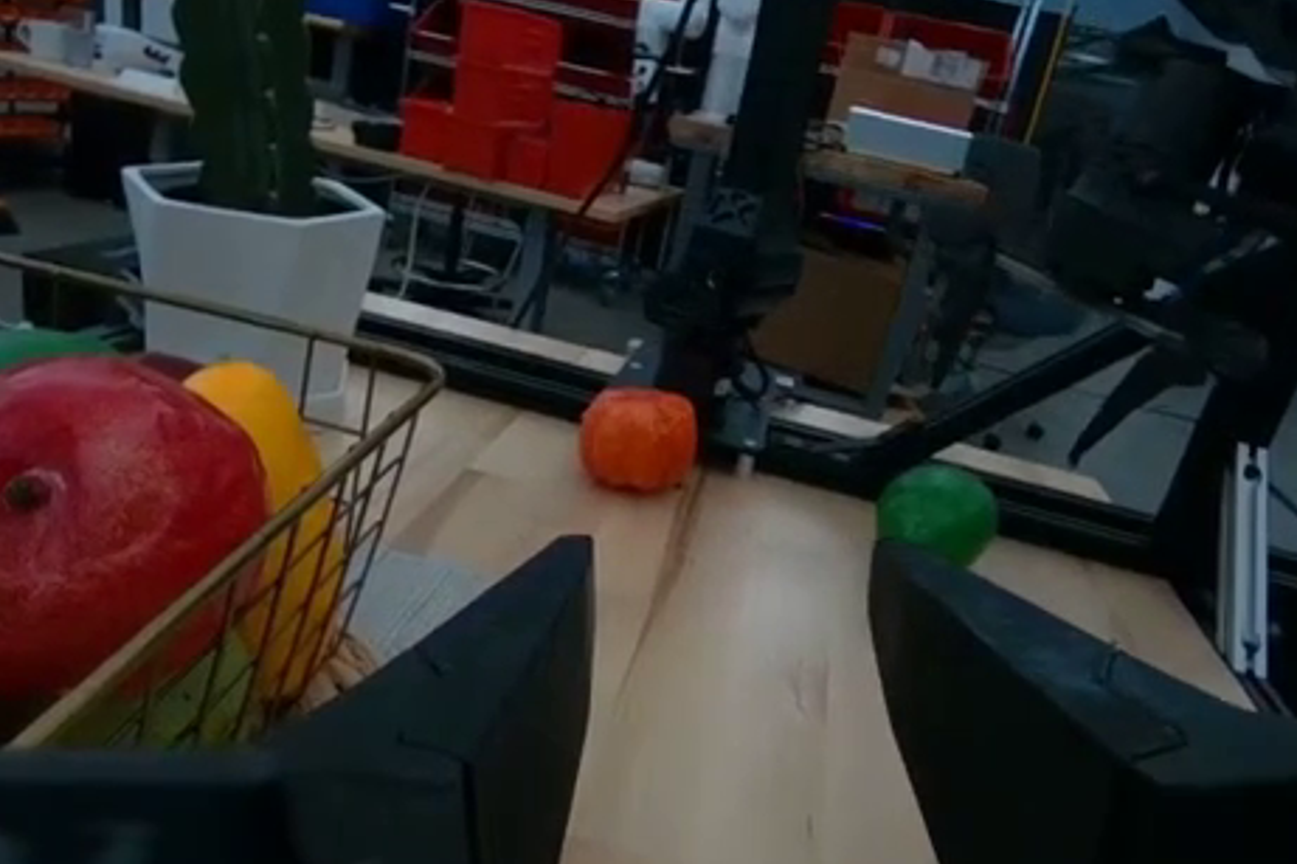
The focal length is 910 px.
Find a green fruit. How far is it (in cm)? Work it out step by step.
Location: (935, 505)
Edges: (884, 491), (994, 528)
Apparent span = √((994 − 884)² + (528 − 491)²) = 116 px
Actual span ≈ 6.8 cm
Depth = focal length × actual span ÷ apparent span = 910 × 6.8 ÷ 116 = 53.3 cm
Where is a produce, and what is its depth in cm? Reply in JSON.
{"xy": [68, 493], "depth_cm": 20.2}
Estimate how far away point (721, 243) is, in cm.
60.9
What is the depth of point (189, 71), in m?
0.495
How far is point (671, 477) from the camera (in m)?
0.586
